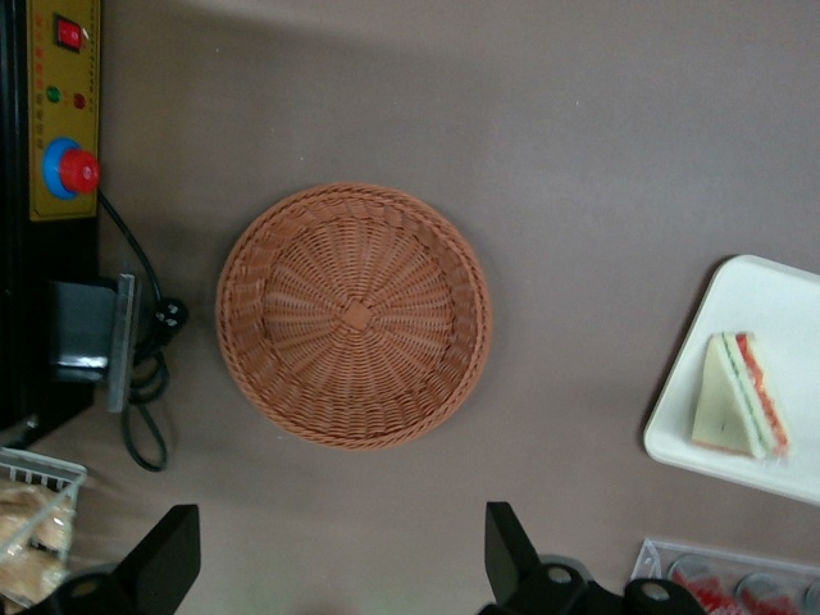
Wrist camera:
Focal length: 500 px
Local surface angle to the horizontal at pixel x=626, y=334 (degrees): 0
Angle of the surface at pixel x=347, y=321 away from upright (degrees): 89
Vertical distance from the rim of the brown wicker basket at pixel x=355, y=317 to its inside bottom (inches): 1.6
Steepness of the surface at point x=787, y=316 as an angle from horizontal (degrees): 1
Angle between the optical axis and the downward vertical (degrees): 13
